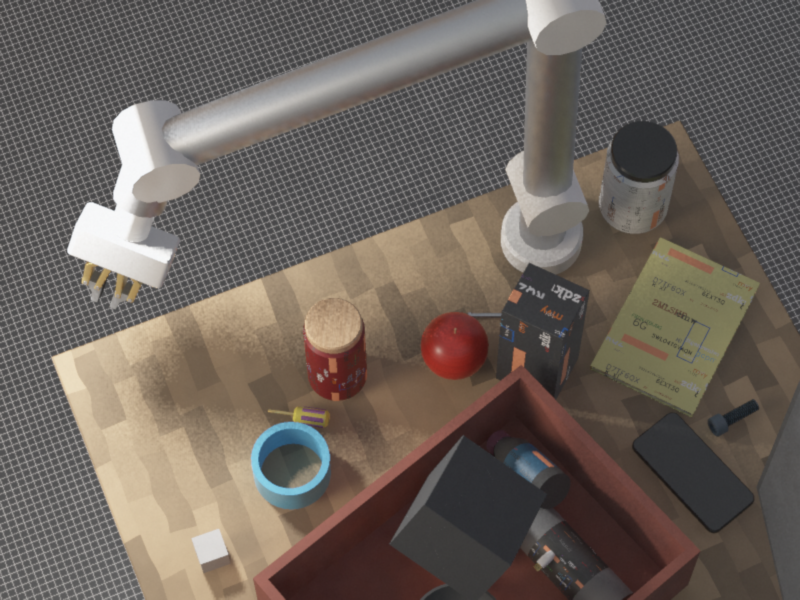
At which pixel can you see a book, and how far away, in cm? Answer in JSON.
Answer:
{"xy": [675, 327], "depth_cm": 262.4}

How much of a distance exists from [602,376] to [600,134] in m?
1.218

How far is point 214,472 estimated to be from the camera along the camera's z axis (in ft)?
8.386

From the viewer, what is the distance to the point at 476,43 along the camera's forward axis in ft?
7.213

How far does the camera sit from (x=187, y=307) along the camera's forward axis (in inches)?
104.40

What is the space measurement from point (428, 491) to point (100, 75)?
5.599 feet

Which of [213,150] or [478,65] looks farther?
[478,65]

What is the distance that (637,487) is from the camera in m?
2.417

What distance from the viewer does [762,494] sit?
241.5 cm

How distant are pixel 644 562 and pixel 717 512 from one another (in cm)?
10.7

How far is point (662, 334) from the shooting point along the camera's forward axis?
262.0 centimetres

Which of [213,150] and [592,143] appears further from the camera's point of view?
[592,143]

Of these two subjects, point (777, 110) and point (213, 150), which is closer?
point (213, 150)

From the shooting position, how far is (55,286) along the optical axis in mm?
3634

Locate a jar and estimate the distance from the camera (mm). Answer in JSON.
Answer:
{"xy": [335, 349], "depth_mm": 2461}

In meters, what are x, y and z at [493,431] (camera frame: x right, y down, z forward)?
(0.112, 0.158, 2.561)

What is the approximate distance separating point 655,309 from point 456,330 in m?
0.262

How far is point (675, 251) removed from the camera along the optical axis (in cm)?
267.0

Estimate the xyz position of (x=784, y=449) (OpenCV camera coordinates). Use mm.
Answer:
(410, 159, 2276)
